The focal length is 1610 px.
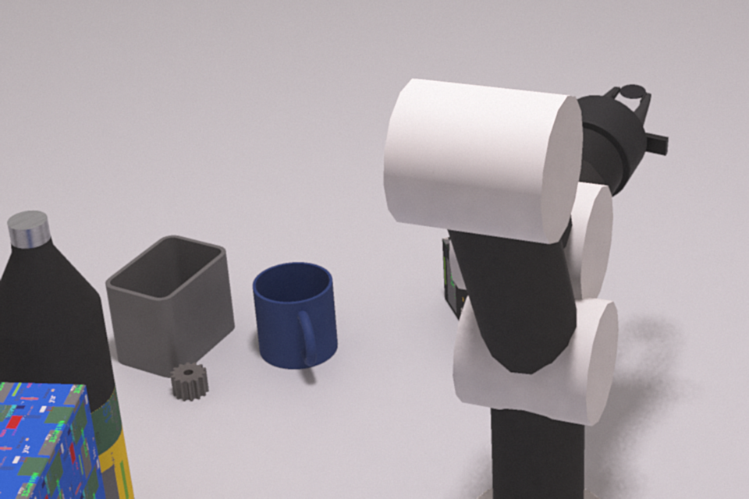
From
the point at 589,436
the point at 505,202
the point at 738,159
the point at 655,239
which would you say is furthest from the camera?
the point at 738,159

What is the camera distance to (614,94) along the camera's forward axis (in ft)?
4.55

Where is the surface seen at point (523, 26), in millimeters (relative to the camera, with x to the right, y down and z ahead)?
(211, -316, 2279)

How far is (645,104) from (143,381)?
1.815 feet

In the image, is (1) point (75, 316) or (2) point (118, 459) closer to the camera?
(1) point (75, 316)

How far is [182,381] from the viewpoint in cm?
151.5

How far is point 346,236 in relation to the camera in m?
1.78

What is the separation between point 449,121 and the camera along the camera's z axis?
3.212 ft

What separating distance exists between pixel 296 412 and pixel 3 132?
2.516ft

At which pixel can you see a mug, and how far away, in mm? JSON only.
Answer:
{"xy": [298, 322], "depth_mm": 1534}

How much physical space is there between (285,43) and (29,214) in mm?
1111

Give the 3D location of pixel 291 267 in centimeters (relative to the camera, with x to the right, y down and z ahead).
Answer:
(-8.2, 1.8, 159.0)

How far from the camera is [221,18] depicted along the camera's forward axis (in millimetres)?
2374

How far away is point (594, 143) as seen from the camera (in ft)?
4.17

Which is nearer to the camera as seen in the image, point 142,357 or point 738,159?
point 142,357

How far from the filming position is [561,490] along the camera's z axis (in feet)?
4.04

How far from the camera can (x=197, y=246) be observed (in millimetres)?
1611

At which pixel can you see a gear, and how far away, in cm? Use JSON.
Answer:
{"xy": [189, 381], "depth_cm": 151.4}

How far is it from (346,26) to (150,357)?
2.912 feet
